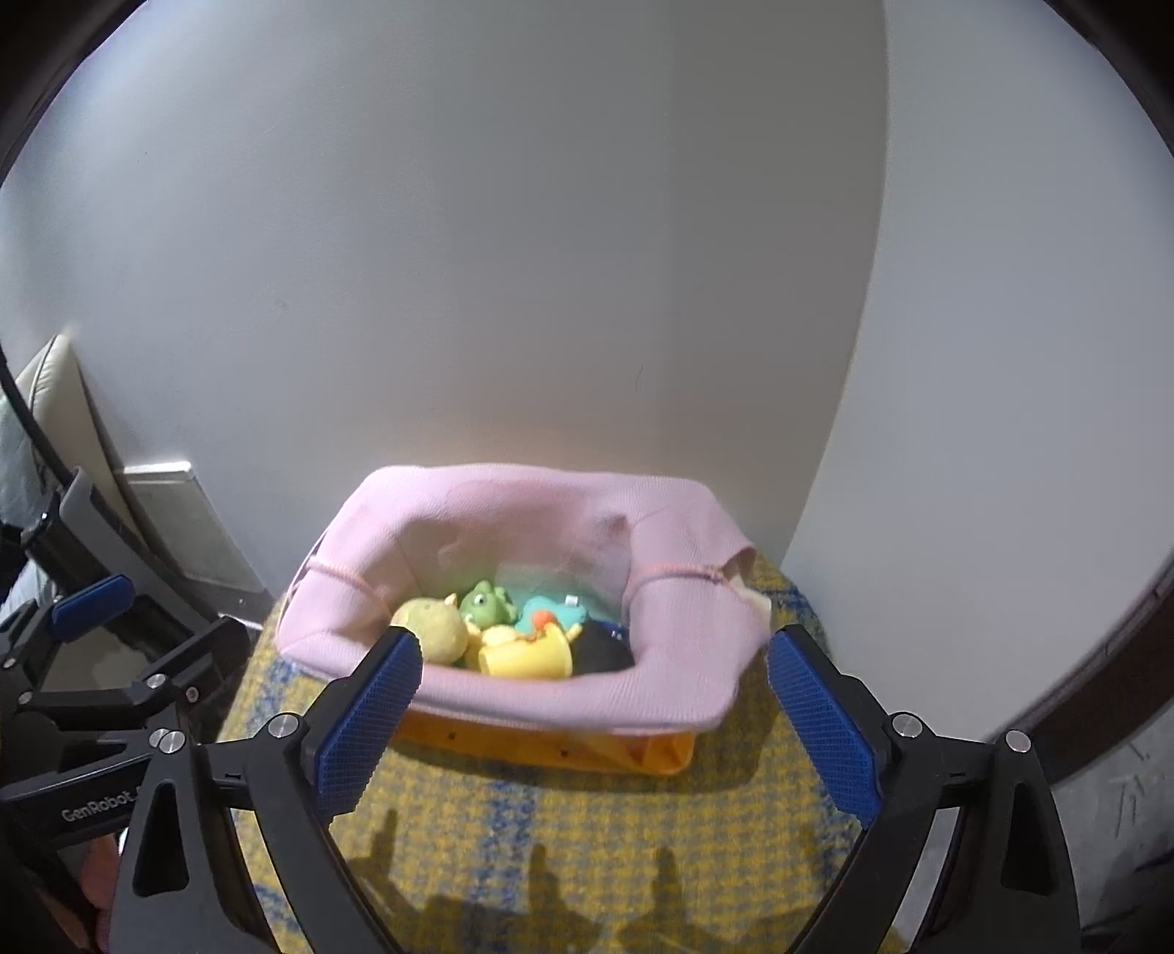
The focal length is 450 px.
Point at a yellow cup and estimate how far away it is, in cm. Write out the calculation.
Position in the image: (544, 657)
Endpoints: (478, 656), (570, 651)
Size in pixels = √((570 − 478)² + (656 − 651)²) = 92 px
Actual size ≈ 5.7 cm
Distance from the camera = focal length × actual size / size in pixels = 450 × 5.7 / 92 = 27.9 cm
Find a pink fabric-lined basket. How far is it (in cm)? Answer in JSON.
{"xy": [658, 548], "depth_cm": 28.1}
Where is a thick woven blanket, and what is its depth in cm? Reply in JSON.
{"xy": [470, 856], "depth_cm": 23.9}
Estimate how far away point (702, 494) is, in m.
0.320
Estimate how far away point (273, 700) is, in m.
0.307
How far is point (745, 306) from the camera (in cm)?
35.9
